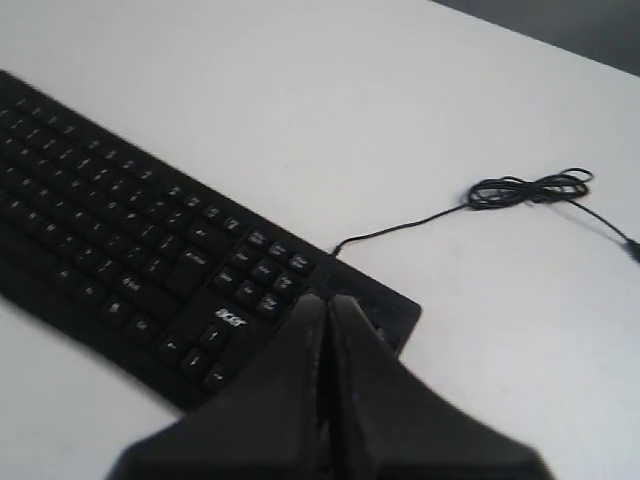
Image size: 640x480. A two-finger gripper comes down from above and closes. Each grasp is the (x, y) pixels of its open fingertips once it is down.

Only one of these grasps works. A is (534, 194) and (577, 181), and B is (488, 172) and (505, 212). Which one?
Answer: B

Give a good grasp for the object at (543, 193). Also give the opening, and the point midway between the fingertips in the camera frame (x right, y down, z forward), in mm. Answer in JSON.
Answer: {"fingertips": [[499, 162], [499, 225]], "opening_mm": 75, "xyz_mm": [165, -25, 452]}

